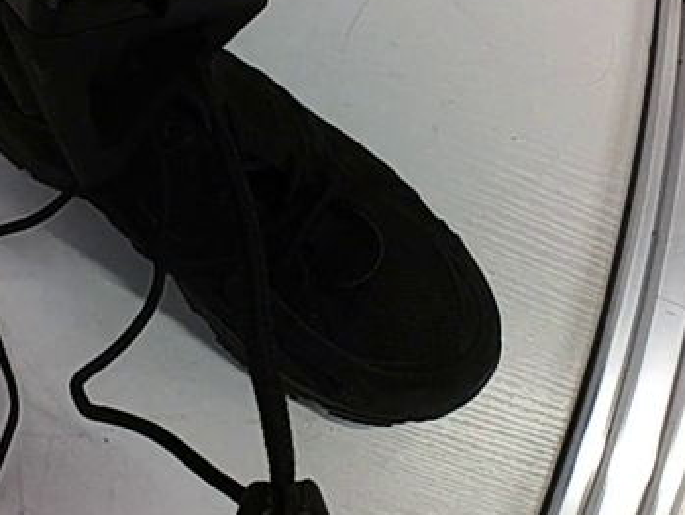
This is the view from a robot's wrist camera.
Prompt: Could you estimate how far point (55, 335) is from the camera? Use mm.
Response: 286

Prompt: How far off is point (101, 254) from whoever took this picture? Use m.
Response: 0.298

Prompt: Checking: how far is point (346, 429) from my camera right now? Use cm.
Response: 28.9

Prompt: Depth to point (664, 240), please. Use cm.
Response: 31.7

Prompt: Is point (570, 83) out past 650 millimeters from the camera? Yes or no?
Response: No

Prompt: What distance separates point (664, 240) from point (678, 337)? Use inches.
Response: 2.0

